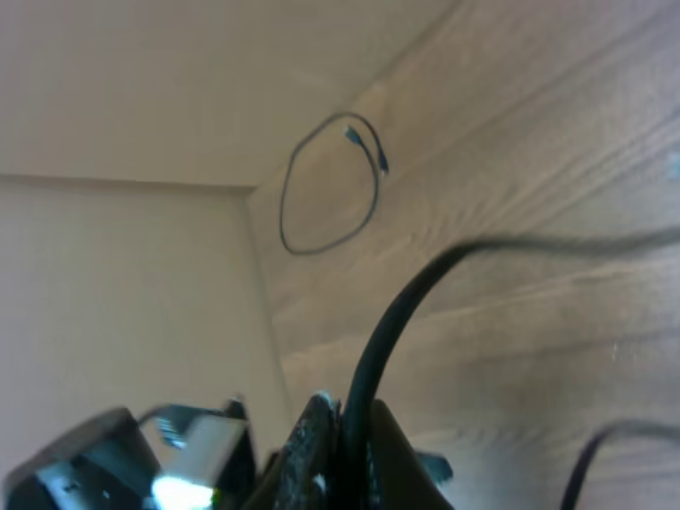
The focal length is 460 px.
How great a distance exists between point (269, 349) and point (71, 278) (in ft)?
1.346

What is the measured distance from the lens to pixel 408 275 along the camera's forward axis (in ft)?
2.256

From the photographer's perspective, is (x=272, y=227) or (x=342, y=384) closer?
(x=342, y=384)

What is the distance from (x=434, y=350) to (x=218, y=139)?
0.513 m

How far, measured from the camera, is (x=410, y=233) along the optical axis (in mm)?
680

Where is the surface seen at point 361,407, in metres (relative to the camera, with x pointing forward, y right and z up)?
(0.085, 0.004, -0.028)

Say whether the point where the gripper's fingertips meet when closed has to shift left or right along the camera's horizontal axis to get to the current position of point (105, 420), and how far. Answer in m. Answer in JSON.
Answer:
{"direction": "left", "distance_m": 0.139}

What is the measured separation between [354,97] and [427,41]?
0.164 meters

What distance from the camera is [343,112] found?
78.6 cm

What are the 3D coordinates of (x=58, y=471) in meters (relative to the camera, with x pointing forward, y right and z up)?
(0.231, -0.138, -0.106)

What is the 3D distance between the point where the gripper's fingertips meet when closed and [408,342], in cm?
61.8

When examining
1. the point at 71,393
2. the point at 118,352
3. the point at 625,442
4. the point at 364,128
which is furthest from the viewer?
the point at 118,352

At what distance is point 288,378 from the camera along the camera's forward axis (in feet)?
3.246

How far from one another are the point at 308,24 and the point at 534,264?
0.405 metres

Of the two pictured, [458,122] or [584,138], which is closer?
[584,138]

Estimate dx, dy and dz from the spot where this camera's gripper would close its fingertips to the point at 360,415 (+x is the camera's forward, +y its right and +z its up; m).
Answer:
(-0.013, 0.000, 0.006)

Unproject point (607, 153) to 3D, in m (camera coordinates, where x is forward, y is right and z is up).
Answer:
(0.455, 0.273, 0.103)

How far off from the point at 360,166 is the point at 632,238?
1.401ft

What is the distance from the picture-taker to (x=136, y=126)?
2.396 feet

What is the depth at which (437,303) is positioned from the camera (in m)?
0.648

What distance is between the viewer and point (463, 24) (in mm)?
580

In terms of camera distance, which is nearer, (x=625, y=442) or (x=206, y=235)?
(x=625, y=442)

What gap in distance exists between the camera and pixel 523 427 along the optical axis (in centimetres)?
55.2

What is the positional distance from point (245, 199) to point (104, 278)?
355 millimetres

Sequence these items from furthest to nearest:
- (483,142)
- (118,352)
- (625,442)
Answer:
1. (118,352)
2. (483,142)
3. (625,442)

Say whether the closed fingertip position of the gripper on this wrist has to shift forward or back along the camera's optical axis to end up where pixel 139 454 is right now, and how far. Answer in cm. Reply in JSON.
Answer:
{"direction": "forward", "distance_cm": 15.7}

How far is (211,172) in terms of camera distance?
37.03 inches
